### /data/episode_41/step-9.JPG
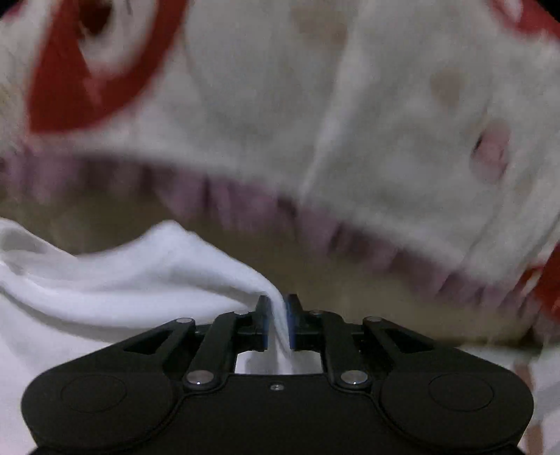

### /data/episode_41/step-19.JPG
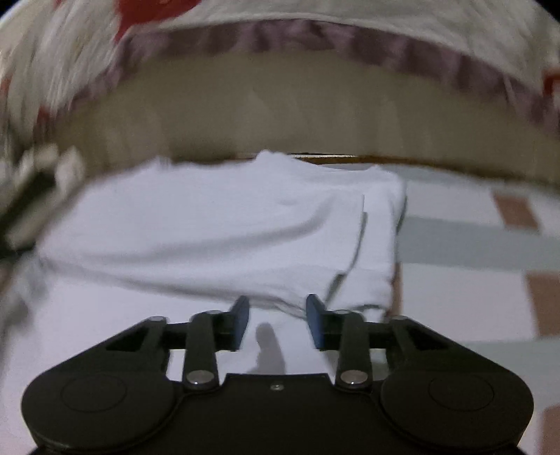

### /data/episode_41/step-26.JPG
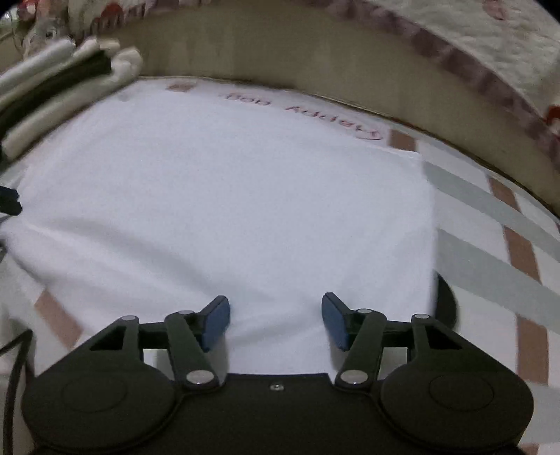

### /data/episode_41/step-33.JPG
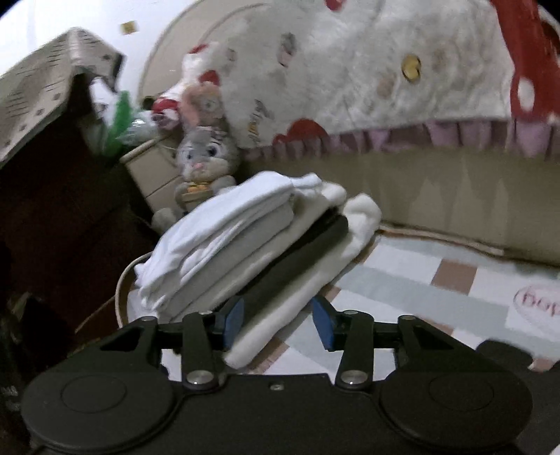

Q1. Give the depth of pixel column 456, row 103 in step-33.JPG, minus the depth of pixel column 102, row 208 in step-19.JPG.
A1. -0.114 m

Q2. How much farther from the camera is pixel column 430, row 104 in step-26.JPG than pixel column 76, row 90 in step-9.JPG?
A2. 0.178 m

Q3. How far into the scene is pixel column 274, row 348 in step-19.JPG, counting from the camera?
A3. 0.182 m

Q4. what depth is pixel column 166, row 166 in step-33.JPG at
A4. 0.831 m

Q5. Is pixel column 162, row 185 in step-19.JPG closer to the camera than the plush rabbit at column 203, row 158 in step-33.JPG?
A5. yes

